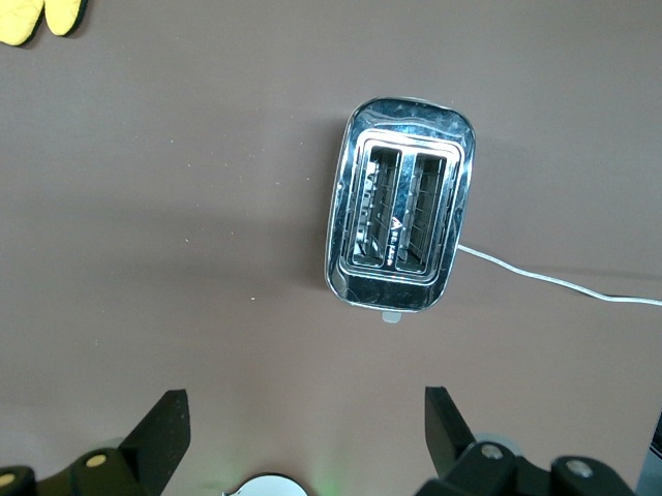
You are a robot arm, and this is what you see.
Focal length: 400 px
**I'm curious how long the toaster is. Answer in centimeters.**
24.1 cm

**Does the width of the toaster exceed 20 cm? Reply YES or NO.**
NO

